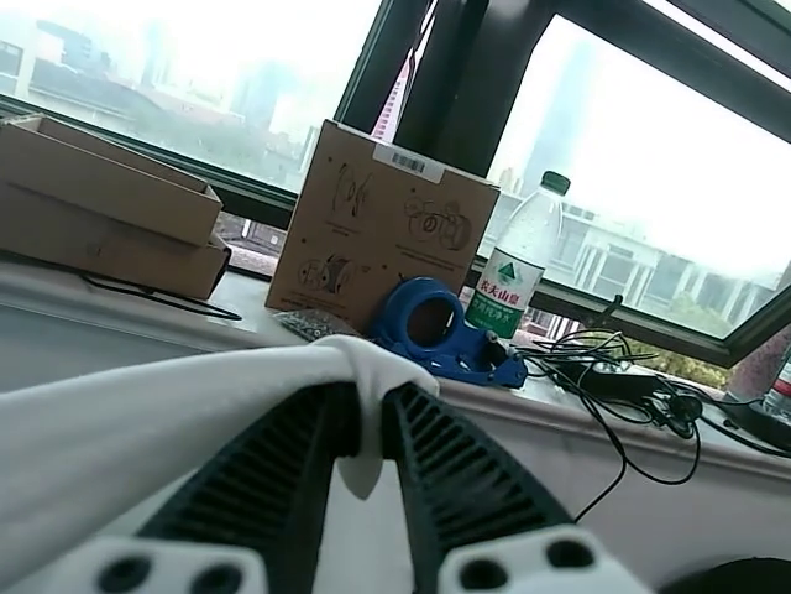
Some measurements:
Query: Tell me how wide the bottle is. (in centimeters) Roughly is fine.
Result: 6 centimeters
Query: Who is nearer to the camera, the cardboard box or the bottle?
Result: the cardboard box
Query: Find the real distance, not the image one, between the cardboard box seen at (384,229) and the bottle seen at (518,272). (in centimeters) Roughly is fine.
Result: 17 centimeters
Query: What's the physical length of the bottle? (in centimeters) Roughly is fine.
Result: 17 centimeters
